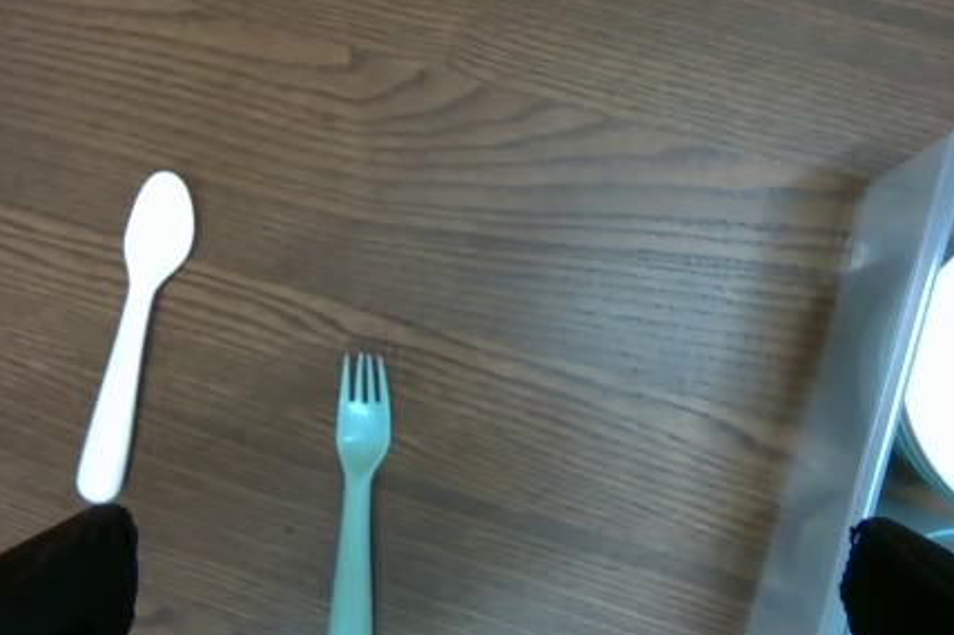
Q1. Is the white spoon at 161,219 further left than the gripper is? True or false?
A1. True.

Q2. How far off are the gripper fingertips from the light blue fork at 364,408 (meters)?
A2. Something like 0.251 m.

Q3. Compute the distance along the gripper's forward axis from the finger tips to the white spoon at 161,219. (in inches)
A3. About 10.0 in.

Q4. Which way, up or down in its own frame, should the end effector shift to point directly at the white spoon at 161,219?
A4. In the tool frame, pointing straight at the white spoon at 161,219 requires the gripper to move down.

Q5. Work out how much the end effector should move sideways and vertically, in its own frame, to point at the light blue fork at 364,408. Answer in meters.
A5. The gripper should go 0.062 m left and 0.127 m down.

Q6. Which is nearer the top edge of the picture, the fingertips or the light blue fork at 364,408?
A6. The light blue fork at 364,408 is nearer the top of the picture than the fingertips.

